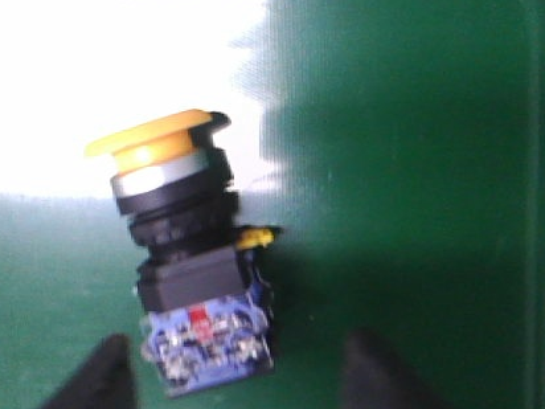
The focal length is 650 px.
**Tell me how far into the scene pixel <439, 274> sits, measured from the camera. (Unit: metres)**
0.200 metres

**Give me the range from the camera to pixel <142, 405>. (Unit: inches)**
8.3 inches

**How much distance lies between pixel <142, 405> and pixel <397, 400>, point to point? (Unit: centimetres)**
14.2 centimetres

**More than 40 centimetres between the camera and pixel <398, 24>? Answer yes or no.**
No

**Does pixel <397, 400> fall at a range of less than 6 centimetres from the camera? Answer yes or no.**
No

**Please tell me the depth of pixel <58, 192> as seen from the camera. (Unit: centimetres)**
20.6 centimetres

